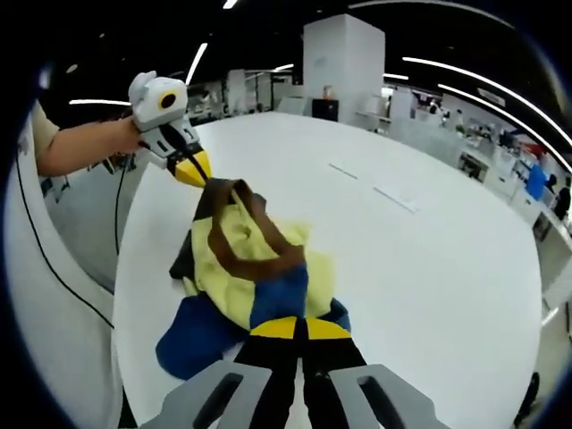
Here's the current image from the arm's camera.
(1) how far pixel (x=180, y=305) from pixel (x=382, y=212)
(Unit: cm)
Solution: Looks like 36.1 cm.
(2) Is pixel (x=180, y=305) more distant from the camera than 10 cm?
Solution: yes
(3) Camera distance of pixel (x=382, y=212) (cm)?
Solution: 33.9 cm from the camera.
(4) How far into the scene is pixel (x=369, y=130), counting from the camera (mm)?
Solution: That's 2556 mm.
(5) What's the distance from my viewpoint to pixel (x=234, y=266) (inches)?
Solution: I'd estimate 6.0 in.
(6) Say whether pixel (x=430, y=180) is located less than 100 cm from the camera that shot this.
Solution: yes
